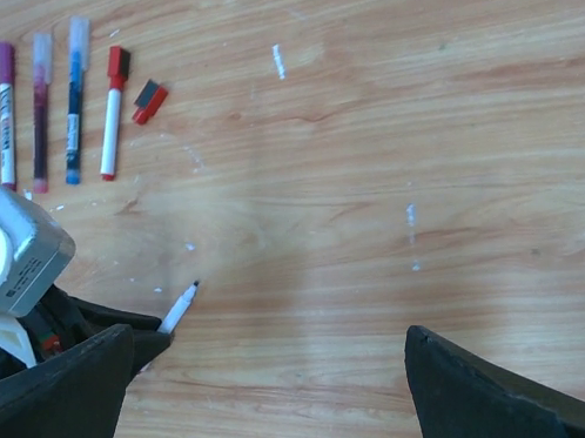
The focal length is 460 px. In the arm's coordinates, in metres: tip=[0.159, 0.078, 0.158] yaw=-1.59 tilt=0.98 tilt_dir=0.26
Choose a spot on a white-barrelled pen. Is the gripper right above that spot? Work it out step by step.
White-barrelled pen: pixel (182, 304)
Where the gripper would land: (351, 318)
Error right in the picture ≈ -0.124 m
Error up in the picture ≈ 0.009 m
Picture right, in the arm's axes = (cos(yaw), sin(yaw)) = (cos(-1.59), sin(-1.59)) = (-0.019, -1.000)
Picture up, in the arm's axes = (-sin(yaw), cos(yaw)) = (1.000, -0.019)
Move = error right * picture right + error up * picture up = -0.124 * (-0.019, -1.000) + 0.009 * (1.000, -0.019) = (0.011, 0.124) m
New position = tip + move = (0.159, 0.078) + (0.011, 0.124) = (0.170, 0.202) m
Distance to move = sqrt(0.011^2 + 0.124^2) = 0.124 m
Lined up (within 0.02 m)? 0.124 >= 0.02, so no
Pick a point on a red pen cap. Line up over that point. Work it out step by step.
Red pen cap: pixel (119, 58)
Where the gripper would land: (351, 318)
Error right in the picture ≈ -0.179 m
Error up in the picture ≈ 0.202 m
Picture right, in the arm's axes = (cos(yaw), sin(yaw)) = (cos(-1.59), sin(-1.59)) = (-0.019, -1.000)
Picture up, in the arm's axes = (-sin(yaw), cos(yaw)) = (1.000, -0.019)
Move = error right * picture right + error up * picture up = -0.179 * (-0.019, -1.000) + 0.202 * (1.000, -0.019) = (0.205, 0.175) m
New position = tip + move = (0.159, 0.078) + (0.205, 0.175) = (0.364, 0.253) m
Distance to move = sqrt(0.205^2 + 0.175^2) = 0.270 m
Lined up before moving (within 0.02 m)? 0.270 >= 0.02, so no
